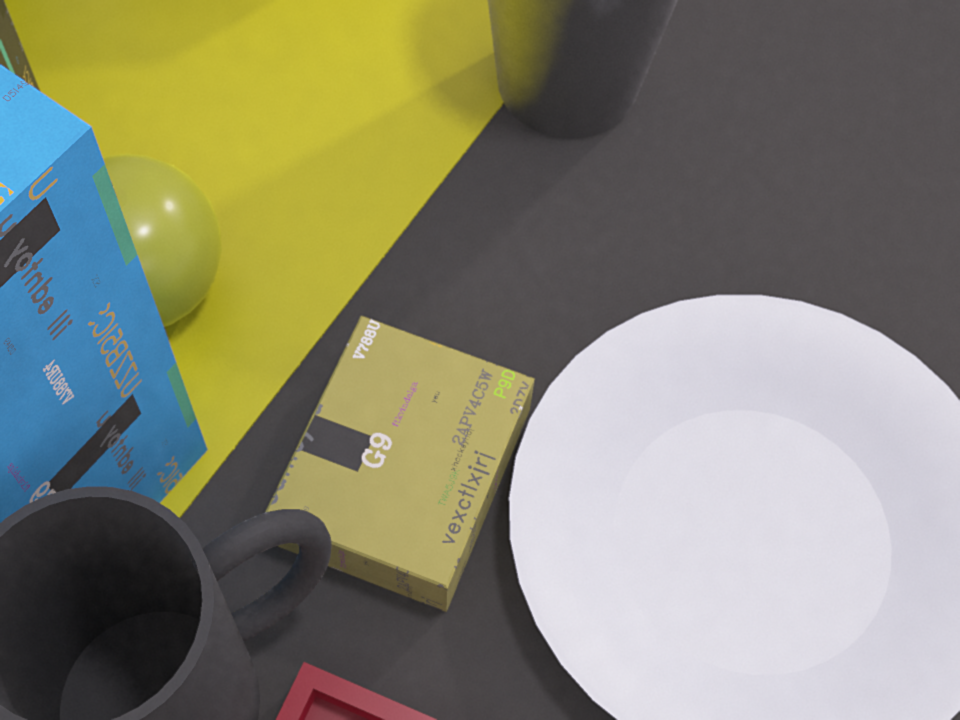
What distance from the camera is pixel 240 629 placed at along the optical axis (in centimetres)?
44.8

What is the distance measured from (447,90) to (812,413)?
19.8cm

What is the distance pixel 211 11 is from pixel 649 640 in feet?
1.042

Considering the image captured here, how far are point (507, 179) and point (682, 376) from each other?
11.1 cm

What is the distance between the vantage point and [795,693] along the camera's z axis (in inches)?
18.46

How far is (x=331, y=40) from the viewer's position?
0.591m

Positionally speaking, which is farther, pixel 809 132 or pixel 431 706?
pixel 809 132

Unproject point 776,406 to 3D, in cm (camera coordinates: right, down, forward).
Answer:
(10.8, 1.7, 51.8)

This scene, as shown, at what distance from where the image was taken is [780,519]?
50.0 cm

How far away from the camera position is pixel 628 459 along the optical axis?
0.507 metres

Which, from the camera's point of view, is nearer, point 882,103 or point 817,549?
point 817,549

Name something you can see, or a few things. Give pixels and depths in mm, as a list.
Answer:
- mug [137,608]: 471 mm

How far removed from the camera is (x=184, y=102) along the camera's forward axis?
0.575 meters

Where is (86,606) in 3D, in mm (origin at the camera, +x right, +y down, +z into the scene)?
(-124, 78, 449)

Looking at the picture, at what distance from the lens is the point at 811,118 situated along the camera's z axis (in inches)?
22.94

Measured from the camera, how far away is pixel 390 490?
0.475 metres

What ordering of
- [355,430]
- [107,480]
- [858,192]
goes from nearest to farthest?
[107,480], [355,430], [858,192]

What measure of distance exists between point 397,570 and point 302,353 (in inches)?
4.01
